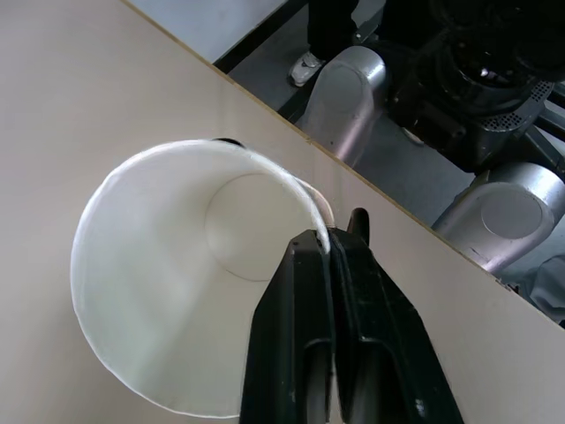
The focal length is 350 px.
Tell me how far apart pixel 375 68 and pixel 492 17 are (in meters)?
0.16

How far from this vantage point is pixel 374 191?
0.25 m

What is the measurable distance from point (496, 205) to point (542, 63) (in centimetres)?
16.9

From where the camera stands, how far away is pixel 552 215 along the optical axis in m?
0.37

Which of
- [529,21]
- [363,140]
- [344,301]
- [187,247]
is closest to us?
[344,301]

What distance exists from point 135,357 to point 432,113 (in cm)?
38.7

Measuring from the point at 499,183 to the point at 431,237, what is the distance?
20.3 cm

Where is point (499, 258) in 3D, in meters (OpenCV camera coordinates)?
(0.253, 0.052, 0.403)

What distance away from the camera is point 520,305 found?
0.22 m

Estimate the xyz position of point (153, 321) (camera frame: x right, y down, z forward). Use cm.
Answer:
(-4.2, 3.5, 11.3)

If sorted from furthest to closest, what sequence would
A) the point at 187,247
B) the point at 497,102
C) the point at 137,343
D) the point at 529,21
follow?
the point at 497,102 → the point at 529,21 → the point at 187,247 → the point at 137,343

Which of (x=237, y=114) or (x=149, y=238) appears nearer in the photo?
(x=149, y=238)

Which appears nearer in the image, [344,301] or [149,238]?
[344,301]

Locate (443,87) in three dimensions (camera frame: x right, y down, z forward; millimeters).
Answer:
(171, -135, 366)

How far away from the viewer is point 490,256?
0.41 m

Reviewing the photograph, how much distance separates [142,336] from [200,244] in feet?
0.18

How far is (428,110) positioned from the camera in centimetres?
38.9

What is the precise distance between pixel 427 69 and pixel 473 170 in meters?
0.13

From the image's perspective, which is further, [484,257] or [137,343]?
[484,257]

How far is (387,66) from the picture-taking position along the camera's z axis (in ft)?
1.37

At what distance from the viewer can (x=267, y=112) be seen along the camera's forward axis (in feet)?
0.94

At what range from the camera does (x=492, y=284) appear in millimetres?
228

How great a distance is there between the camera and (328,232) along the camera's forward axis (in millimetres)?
85
